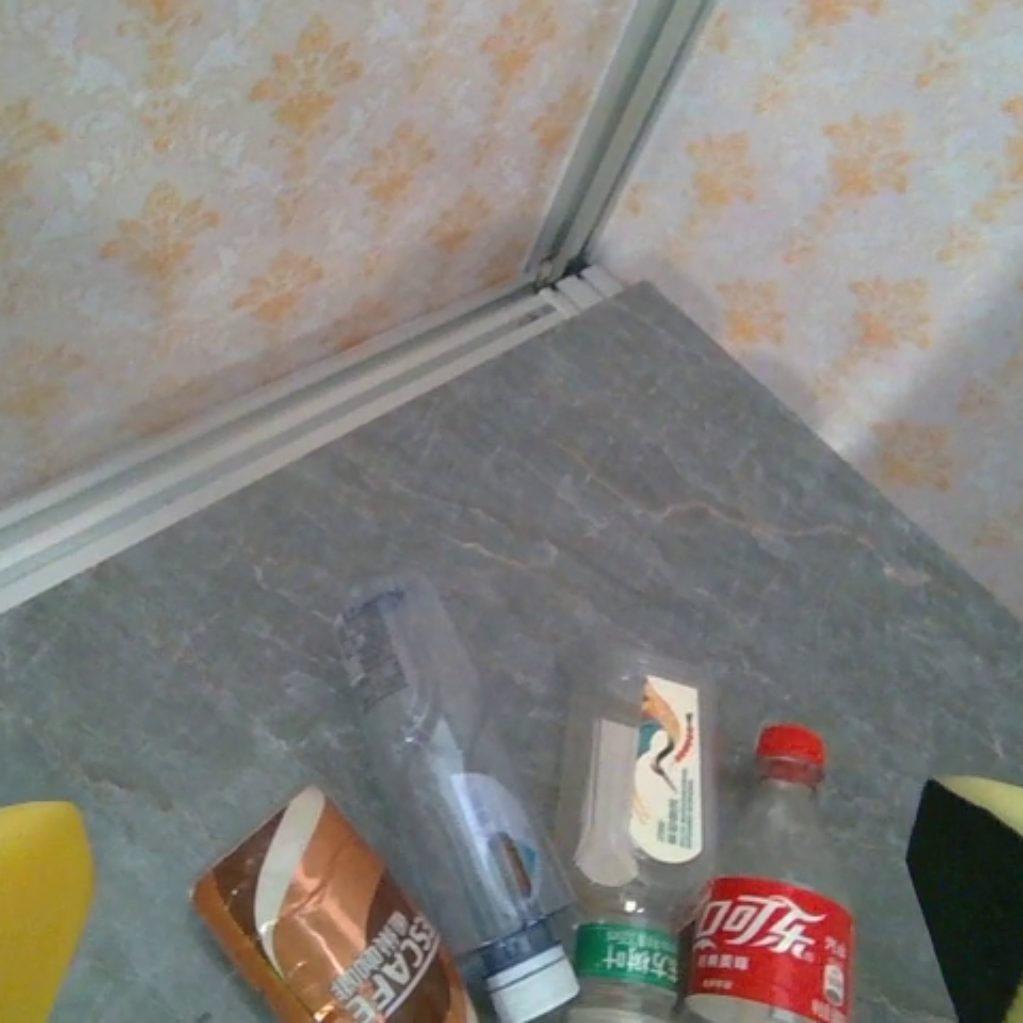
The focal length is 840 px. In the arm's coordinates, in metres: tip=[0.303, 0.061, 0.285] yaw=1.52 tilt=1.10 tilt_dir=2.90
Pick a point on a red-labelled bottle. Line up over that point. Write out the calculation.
Red-labelled bottle: pixel (774, 947)
Going straight down, the gripper lands at: (268, 1002)
Error right in the picture ≈ 0.186 m
Error up in the picture ≈ 0.021 m
Picture right, in the arm's axes = (cos(yaw), sin(yaw)) = (cos(1.52), sin(1.52)) = (0.051, 0.999)
Picture up, in the arm's axes = (-sin(yaw), cos(yaw)) = (-0.999, 0.051)
Move = error right × picture right + error up × picture up = 0.186 × (0.051, 0.999) + 0.021 × (-0.999, 0.051) = (-0.011, 0.187) m
New position = tip + move = (0.303, 0.061) + (-0.011, 0.187) = (0.292, 0.248) m
Length of the move = √((-0.011)² + 0.187²) = 0.187 m
Already lined up (within 0.02 m)? 0.187 ≥ 0.02, so no
